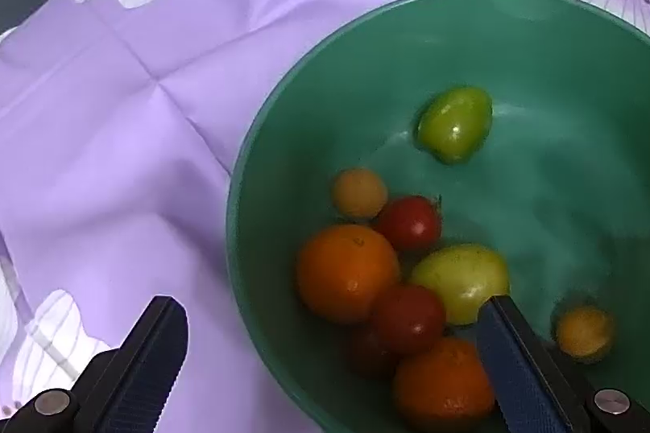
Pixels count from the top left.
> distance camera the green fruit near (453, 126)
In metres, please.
The estimated depth of the green fruit near (453, 126) from the camera is 0.24 m.
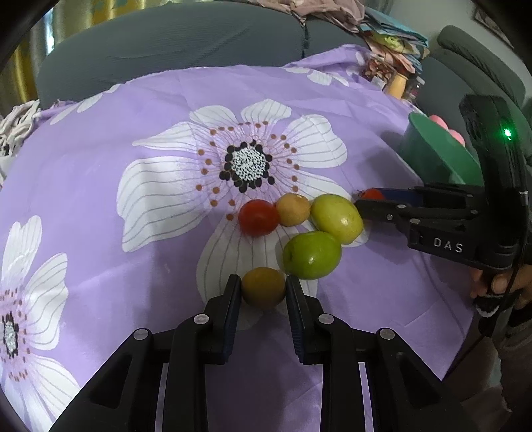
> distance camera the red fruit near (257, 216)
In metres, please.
The estimated depth of the red fruit near (257, 216) from the camera is 0.14 m.
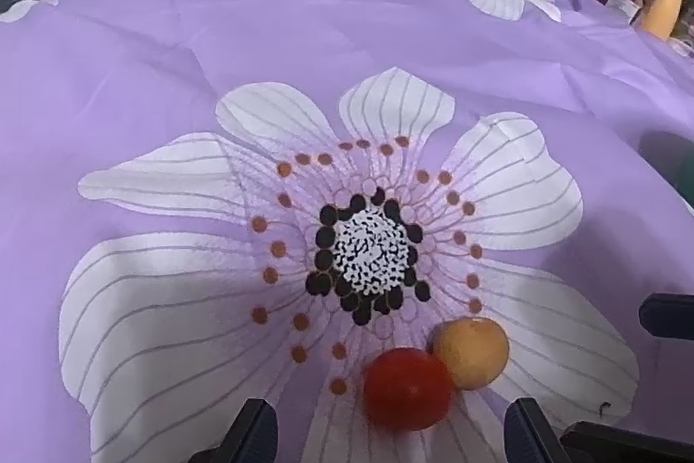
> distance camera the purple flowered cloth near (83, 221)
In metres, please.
The estimated depth of the purple flowered cloth near (83, 221) from the camera is 0.13 m.
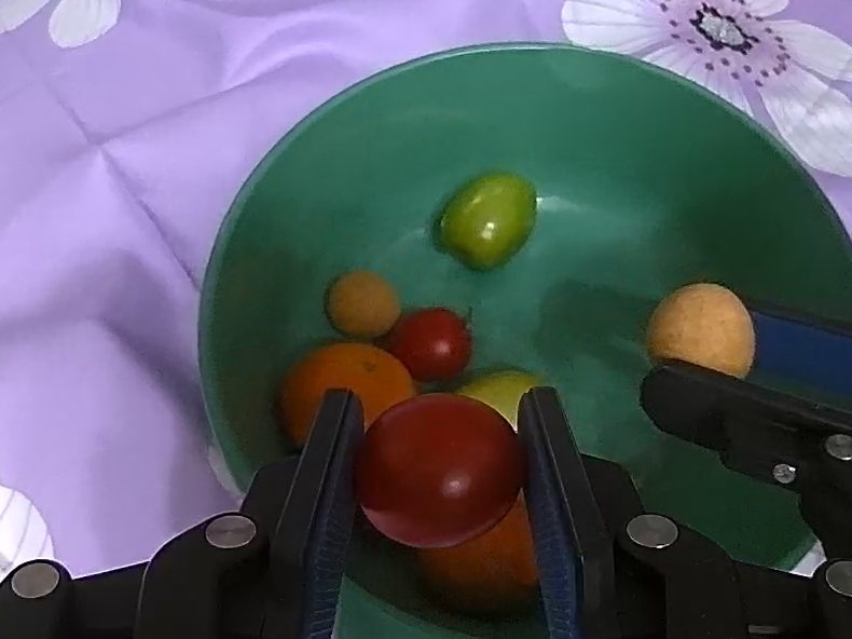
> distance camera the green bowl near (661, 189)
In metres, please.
The estimated depth of the green bowl near (661, 189) from the camera is 0.26 m.
